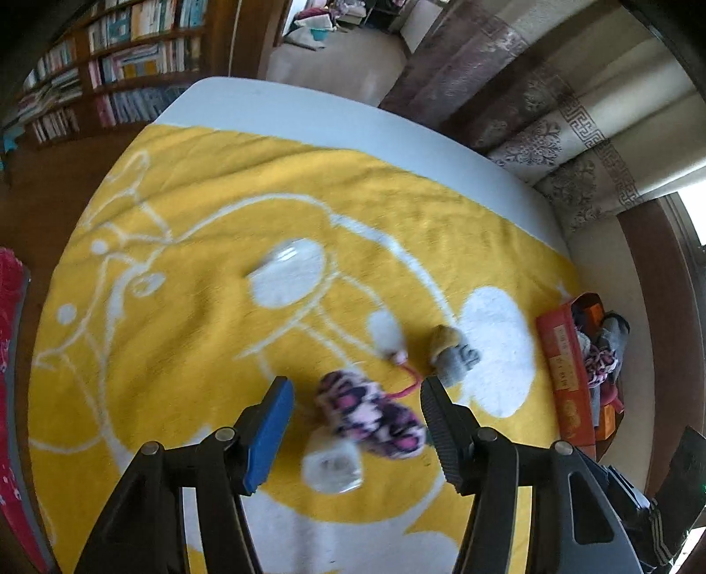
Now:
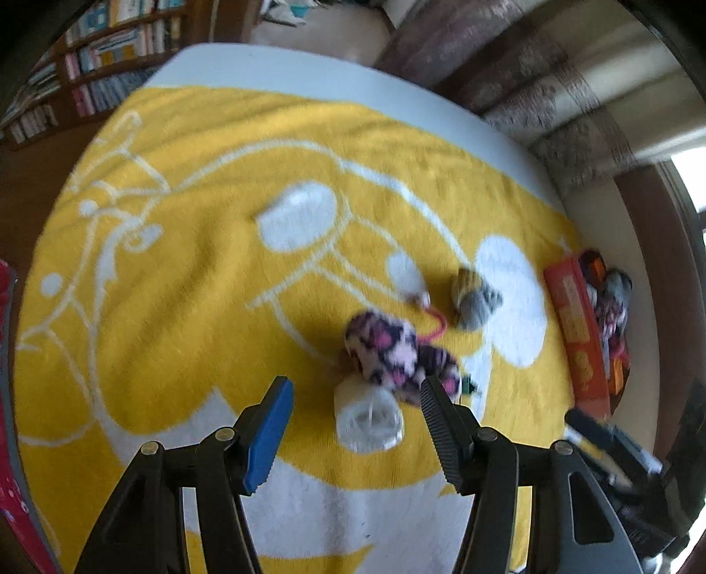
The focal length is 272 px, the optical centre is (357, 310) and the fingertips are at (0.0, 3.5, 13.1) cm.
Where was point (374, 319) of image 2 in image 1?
[342, 381]
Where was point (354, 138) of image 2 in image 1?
[349, 189]
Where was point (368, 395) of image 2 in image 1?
[333, 445]
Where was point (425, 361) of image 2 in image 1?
[387, 420]
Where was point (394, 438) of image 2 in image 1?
[355, 484]
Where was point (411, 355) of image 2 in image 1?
[373, 414]
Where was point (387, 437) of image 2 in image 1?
[348, 483]
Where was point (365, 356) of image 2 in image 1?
[331, 413]
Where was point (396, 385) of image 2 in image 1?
[358, 439]
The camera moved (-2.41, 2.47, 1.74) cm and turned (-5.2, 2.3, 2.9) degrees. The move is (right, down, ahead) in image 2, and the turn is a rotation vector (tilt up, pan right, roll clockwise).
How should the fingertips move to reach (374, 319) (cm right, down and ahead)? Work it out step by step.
Match in image 1: (342, 381)
Lens distortion: small
With the camera's turn undone = (342, 381) rotated by (5.2, -2.3, -2.9) degrees = (334, 356)
Parallax in x = 334 − 374 = -40 px
Pixels from centre = 334 − 357 = -23 px
Depth = (focal length × move right − pixels from centre × move ahead) / parallax = (272 × (-2.41) − (-23) × 1.74) / (-40) = (-655.52 − (-40.02)) / (-40) = -615.5 / (-40) = 15.4 cm
Right of the camera = (x − centre x) × depth / focal length = (374 − 357) × 15.4 / 272 = 1.0 cm
Down from the camera = (y − centre y) × depth / focal length = (319 − 310) × 15.4 / 272 = 0.5 cm
From the fingertips = (right, down, depth) − fingertips = (1.0, 0.5, 15.4) − (0.0, 3.5, 13.1) = (1.0, -3.0, 2.3) cm
Is that point where the fingertips would close? no
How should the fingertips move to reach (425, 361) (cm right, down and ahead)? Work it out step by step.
Match in image 1: (387, 420)
Lens distortion: small
With the camera's turn undone = (387, 420) rotated by (5.2, -2.3, -2.9) degrees = (380, 391)
Parallax in x = 380 − 425 = -45 px
Pixels from centre = 380 − 357 = 23 px
Depth = (focal length × move right − pixels from centre × move ahead) / parallax = (272 × (-2.41) − 23 × 1.74) / (-45) = (-655.52 − 40.02) / (-45) = -695.54 / (-45) = 15.5 cm
Right of the camera ≈ 4.0 cm
Down from the camera ≈ 3.0 cm
From the fingertips = (right, down, depth) − fingertips = (4.0, 3.0, 15.5) − (0.0, 3.5, 13.1) = (4.0, -0.5, 2.4) cm
Is that point where the fingertips would close? no
